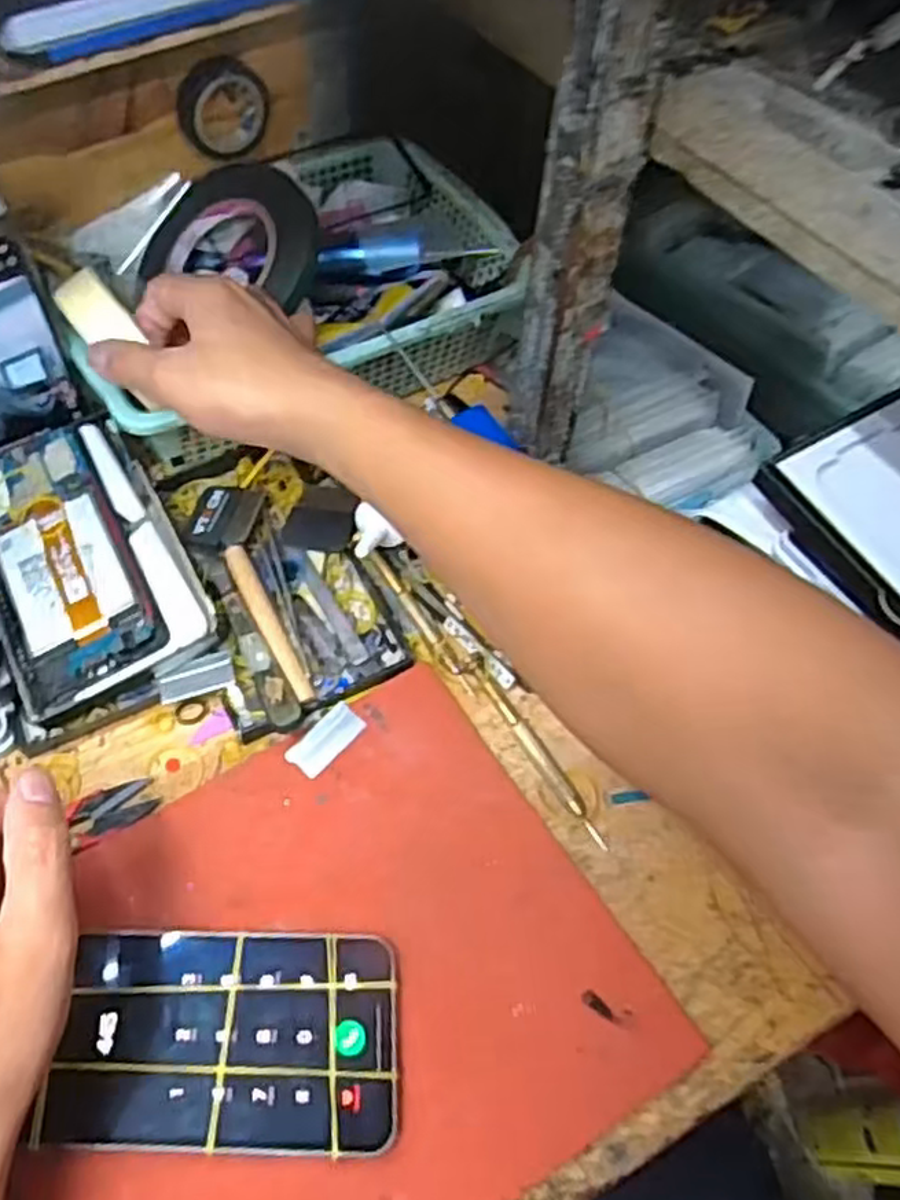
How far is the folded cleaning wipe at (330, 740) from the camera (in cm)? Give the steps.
Edges: (297, 769), (356, 712)
Real size across the line of sight ≈ 4.0 cm
Size in the image = √((356 - 297)² + (769 - 712)²) = 82 px
Focal length ≈ 890 px
Depth = focal length · real size / size in the image = 890 · 4.0 / 82 = 43.4 cm
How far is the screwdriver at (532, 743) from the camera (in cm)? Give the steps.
Edges: (477, 664), (605, 851)
Real size across the line of sight ≈ 10.9 cm
Size in the image = √((605 - 477)² + (851 - 664)²) = 227 px
Depth = focal length · real size / size in the image = 890 · 10.9 / 227 = 42.7 cm
